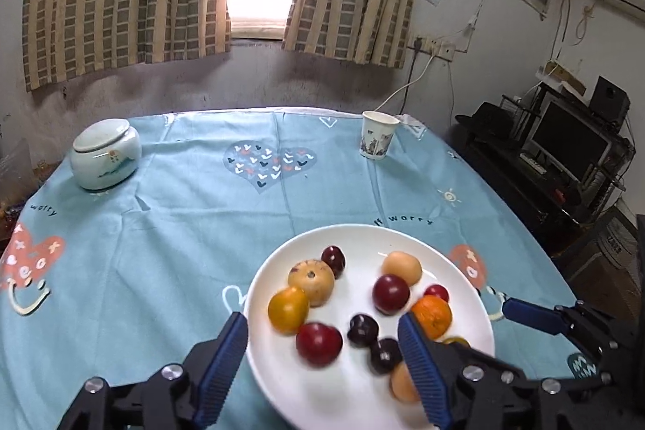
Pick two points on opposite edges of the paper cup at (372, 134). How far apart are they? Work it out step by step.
Actual size: about 5.8 cm
Edges: (361, 132), (391, 139)
Size in pixels = sqrt((391 - 361)^2 + (139 - 132)^2) = 31 px
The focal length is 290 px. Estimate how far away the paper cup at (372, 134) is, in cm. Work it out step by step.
Distance from the camera = focal length * actual size / size in pixels = 290 * 5.8 / 31 = 54.3 cm
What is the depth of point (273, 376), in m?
0.216
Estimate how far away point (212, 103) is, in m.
0.976
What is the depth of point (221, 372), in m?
0.087
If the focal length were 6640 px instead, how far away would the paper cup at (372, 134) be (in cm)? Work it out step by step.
Distance from the camera = focal length * actual size / size in pixels = 6640 * 5.8 / 31 = 1242.3 cm
